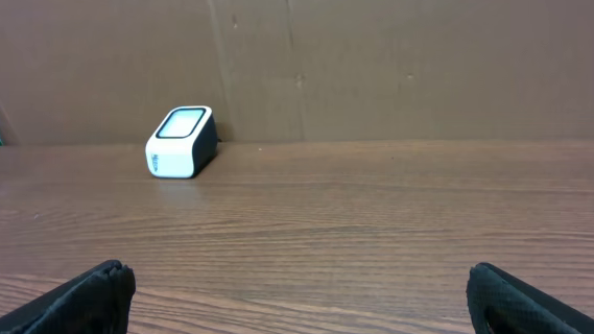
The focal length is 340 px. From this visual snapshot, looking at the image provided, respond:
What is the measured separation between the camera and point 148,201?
51.8cm

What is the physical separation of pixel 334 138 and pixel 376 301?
377 mm

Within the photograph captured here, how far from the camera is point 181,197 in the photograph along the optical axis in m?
0.519

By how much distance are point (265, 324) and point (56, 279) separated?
10.12 inches

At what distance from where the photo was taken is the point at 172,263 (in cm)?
38.7

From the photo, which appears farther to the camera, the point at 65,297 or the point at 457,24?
the point at 457,24

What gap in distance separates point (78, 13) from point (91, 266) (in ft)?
1.712

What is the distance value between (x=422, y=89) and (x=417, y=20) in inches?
4.32

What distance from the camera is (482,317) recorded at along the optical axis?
89 millimetres

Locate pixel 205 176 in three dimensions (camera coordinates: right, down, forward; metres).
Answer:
(-0.153, 0.016, 0.570)

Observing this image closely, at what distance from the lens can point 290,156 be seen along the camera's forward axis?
60.1 cm

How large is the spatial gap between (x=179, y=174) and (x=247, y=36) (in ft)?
0.876

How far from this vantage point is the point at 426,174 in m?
0.490

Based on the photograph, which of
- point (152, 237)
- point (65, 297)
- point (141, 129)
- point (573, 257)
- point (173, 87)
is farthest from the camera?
point (141, 129)

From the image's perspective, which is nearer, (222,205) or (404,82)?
(222,205)

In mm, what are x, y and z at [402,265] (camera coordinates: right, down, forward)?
(106, 99, 340)

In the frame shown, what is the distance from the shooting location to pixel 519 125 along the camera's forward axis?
0.545m

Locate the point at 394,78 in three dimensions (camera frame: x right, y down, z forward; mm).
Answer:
(163, -148, 561)

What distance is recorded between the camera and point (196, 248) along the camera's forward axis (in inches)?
15.92

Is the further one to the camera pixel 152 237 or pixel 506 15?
pixel 506 15

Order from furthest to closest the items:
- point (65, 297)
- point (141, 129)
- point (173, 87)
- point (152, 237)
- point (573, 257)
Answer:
1. point (141, 129)
2. point (173, 87)
3. point (152, 237)
4. point (573, 257)
5. point (65, 297)

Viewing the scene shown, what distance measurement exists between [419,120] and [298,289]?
1.263ft

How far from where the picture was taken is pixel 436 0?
490 mm
